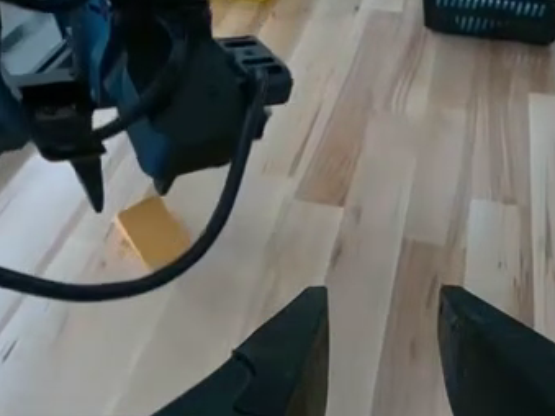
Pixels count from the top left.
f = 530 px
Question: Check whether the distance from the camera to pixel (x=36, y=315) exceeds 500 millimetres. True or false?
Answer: false

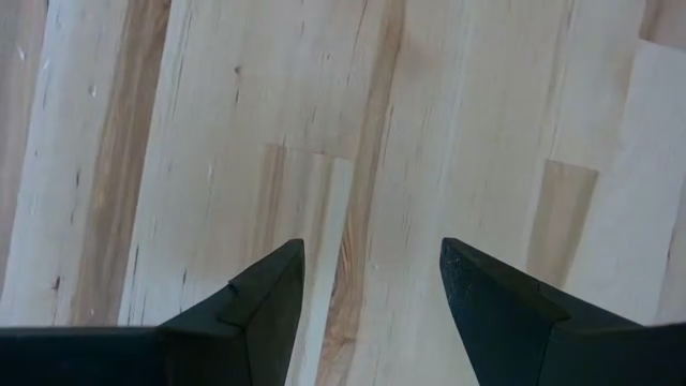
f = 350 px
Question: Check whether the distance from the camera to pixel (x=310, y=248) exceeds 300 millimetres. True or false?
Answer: false

